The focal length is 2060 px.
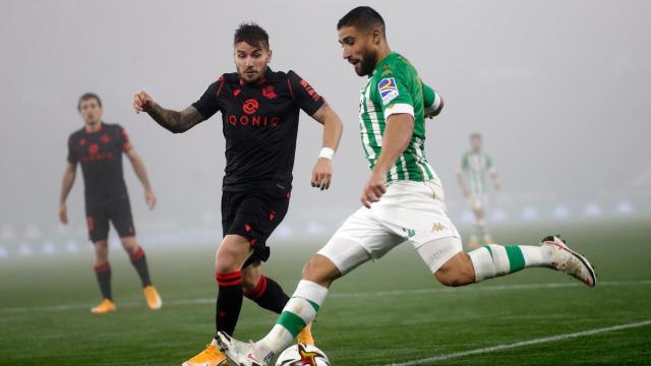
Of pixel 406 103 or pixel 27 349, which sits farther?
pixel 27 349

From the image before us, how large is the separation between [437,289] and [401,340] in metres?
8.68

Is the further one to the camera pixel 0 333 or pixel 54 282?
pixel 54 282

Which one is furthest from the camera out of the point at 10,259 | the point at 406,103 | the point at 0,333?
the point at 10,259

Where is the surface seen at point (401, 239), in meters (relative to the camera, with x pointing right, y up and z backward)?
(0.40, -0.30, -10.79)

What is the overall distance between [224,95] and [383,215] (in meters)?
2.77

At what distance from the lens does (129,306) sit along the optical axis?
23.7m

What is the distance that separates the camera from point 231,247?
12375mm

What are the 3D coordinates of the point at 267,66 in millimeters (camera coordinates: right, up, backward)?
(-382, 761, -13453)

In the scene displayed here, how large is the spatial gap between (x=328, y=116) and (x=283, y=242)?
5980cm

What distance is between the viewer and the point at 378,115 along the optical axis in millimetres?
10875

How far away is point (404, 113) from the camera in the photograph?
1025 cm

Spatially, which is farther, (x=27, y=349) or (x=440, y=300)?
(x=440, y=300)

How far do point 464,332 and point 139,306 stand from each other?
9.19 meters

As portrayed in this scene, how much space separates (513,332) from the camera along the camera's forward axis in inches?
569

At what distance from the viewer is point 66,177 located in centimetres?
2303

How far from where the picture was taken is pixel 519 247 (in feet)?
36.6

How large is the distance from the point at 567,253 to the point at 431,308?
25.1 feet

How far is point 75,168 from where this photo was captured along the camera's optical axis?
2286 centimetres

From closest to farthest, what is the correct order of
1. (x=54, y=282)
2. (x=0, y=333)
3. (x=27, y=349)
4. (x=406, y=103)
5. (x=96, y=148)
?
(x=406, y=103) < (x=27, y=349) < (x=0, y=333) < (x=96, y=148) < (x=54, y=282)

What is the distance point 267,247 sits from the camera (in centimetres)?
1305

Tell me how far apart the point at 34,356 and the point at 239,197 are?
2.86 metres

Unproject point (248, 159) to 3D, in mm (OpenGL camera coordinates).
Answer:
(-486, 151, -13016)
